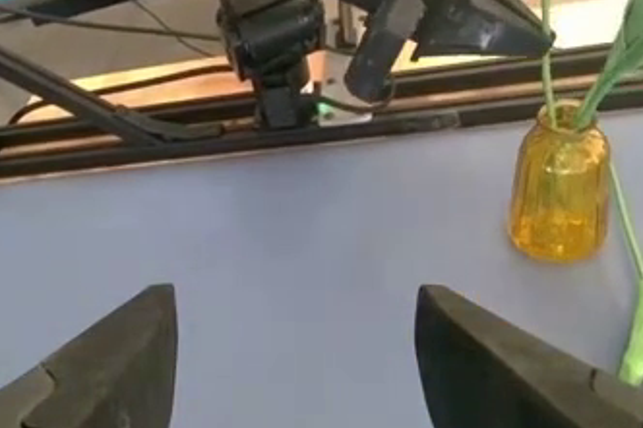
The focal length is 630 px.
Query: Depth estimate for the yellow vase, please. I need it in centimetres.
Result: About 40.9 cm
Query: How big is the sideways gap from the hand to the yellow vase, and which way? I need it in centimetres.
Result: 19.7 cm to the right
